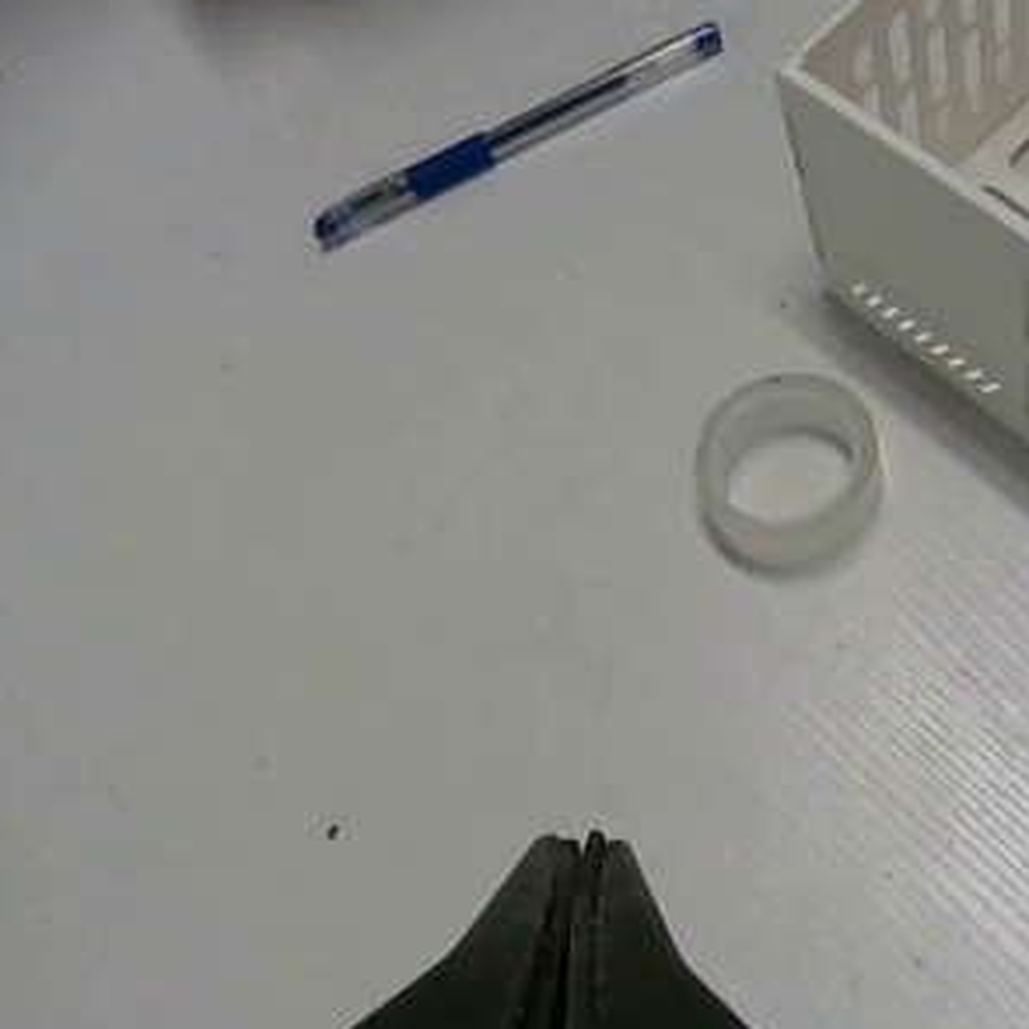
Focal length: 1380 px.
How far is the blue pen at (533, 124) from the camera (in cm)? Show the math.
Real span: about 15.1 cm
Endpoints: (316, 234), (719, 32)
Span in the image = sqrt((719 - 316)^2 + (234 - 32)^2) = 451 px
Depth = focal length * real span / span in the image = 1380 * 15.1 / 451 = 46.2 cm
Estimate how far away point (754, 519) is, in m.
0.380
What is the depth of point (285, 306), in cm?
46.6
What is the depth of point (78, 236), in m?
0.504
